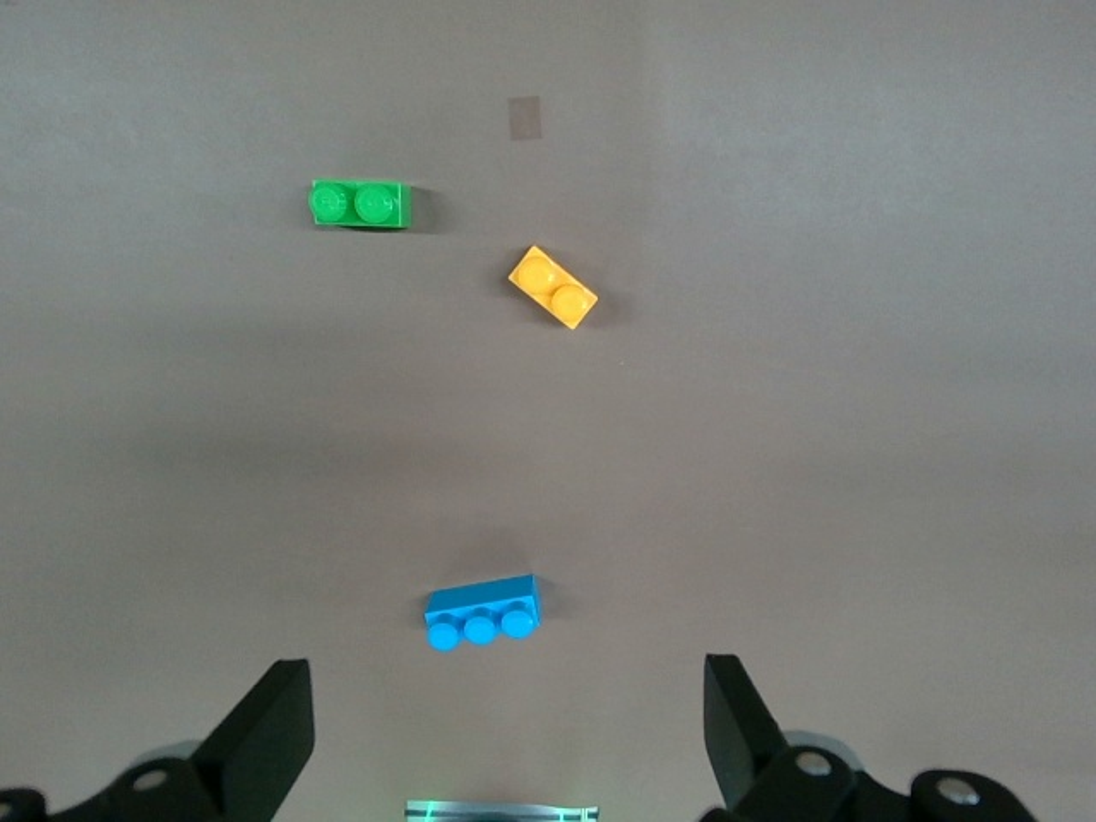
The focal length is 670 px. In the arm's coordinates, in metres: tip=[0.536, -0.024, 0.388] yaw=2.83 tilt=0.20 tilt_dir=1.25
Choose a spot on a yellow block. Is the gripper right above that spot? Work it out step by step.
Yellow block: pixel (538, 274)
Going straight down, the gripper lands at: (539, 357)
Offset right in the picture ≈ 0.002 m
Offset up in the picture ≈ 0.069 m
Picture right, in the arm's axes = (cos(yaw), sin(yaw)) = (cos(2.83), sin(2.83)) = (-0.952, 0.307)
Picture up, in the arm's axes = (-sin(yaw), cos(yaw)) = (-0.307, -0.952)
Move = offset right · picture right + offset up · picture up = 0.002 · (-0.952, 0.307) + 0.069 · (-0.307, -0.952) = (-0.023, -0.065) m
Target = tip + move = (0.536, -0.024) + (-0.023, -0.065) = (0.513, -0.089) m
Length of the move = √((-0.023)² + (-0.065)²) = 0.069 m
Lined up (within 0.02 m)? 0.069 ≥ 0.02, so no
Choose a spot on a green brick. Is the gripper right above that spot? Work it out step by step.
Green brick: pixel (367, 204)
Going straight down, the gripper lands at: (539, 357)
Offset right in the picture ≈ -0.116 m
Offset up in the picture ≈ 0.121 m
Picture right, in the arm's axes = (cos(yaw), sin(yaw)) = (cos(2.83), sin(2.83)) = (-0.952, 0.307)
Picture up, in the arm's axes = (-sin(yaw), cos(yaw)) = (-0.307, -0.952)
Move = offset right · picture right + offset up · picture up = -0.116 · (-0.952, 0.307) + 0.121 · (-0.307, -0.952) = (0.073, -0.151) m
Target = tip + move = (0.536, -0.024) + (0.073, -0.151) = (0.609, -0.175) m
Length of the move = √(0.073² + (-0.151)²) = 0.168 m
Lined up (within 0.02 m)? 0.168 ≥ 0.02, so no
